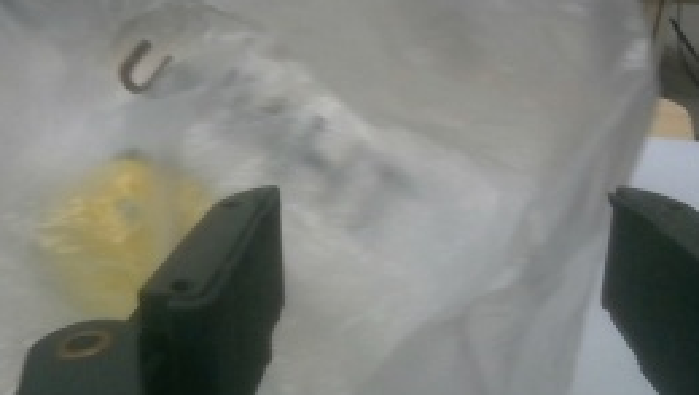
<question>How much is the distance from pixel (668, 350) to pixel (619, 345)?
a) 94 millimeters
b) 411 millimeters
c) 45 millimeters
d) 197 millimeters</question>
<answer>d) 197 millimeters</answer>
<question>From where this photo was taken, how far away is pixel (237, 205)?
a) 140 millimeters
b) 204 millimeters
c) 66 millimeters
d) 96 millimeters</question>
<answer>d) 96 millimeters</answer>
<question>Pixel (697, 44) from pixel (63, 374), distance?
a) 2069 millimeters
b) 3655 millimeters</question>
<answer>a) 2069 millimeters</answer>
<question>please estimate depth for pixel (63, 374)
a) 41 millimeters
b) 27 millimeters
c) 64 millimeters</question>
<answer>c) 64 millimeters</answer>
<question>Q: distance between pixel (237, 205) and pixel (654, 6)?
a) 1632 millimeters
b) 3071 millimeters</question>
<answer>a) 1632 millimeters</answer>
